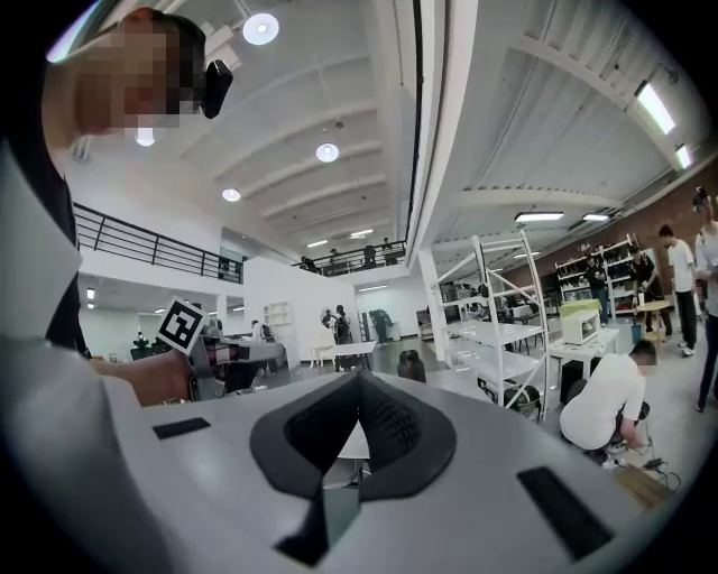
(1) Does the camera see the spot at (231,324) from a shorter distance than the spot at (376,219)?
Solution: Yes.
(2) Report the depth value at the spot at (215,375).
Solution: 0.20 m.
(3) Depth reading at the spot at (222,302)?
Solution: 4.38 m.
